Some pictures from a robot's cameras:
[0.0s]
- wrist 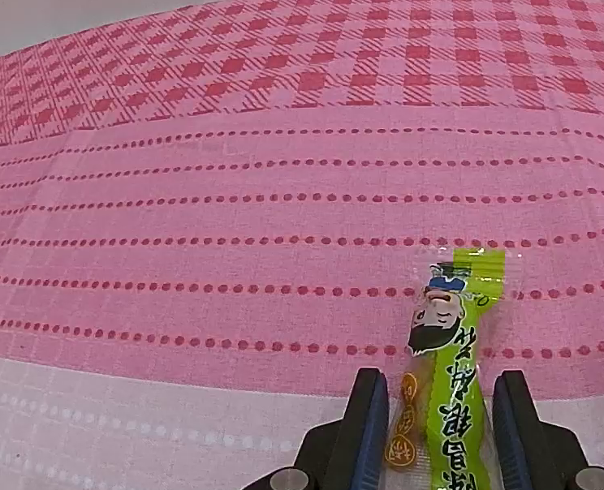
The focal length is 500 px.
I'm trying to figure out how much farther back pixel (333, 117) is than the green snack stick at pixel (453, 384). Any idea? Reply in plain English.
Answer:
Approximately 0.104 m.
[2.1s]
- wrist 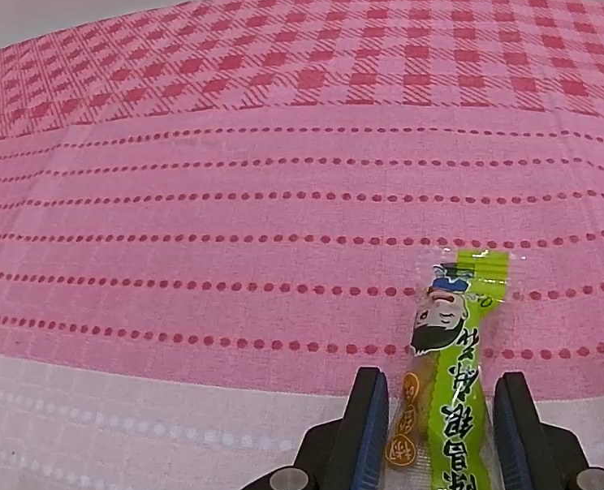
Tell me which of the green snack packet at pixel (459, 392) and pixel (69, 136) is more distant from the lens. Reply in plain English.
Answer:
Pixel (69, 136) is further.
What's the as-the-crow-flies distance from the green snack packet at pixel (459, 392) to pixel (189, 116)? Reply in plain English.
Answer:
approx 0.181 m
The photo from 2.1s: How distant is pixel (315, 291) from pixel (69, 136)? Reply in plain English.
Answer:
That's roughly 0.176 m.
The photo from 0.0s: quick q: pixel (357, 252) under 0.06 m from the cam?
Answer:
No.
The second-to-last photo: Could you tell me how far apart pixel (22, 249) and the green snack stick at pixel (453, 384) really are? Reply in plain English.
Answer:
Straight line: 0.188 m.
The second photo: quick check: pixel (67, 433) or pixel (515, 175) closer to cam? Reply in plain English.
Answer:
Pretty sure it's pixel (67, 433).
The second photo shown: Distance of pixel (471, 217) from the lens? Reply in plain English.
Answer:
Around 0.162 m.
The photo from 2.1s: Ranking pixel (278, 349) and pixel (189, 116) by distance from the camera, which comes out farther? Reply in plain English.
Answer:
It's pixel (189, 116).
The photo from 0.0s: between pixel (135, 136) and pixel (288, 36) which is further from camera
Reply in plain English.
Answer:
It would be pixel (288, 36).
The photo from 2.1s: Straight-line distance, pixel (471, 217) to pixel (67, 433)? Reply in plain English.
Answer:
They're about 0.150 m apart.
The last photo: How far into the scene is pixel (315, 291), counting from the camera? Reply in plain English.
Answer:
Roughly 0.153 m from the viewpoint.
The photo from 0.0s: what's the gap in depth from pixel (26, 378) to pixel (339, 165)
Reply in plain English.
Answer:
I'd say 0.036 m.
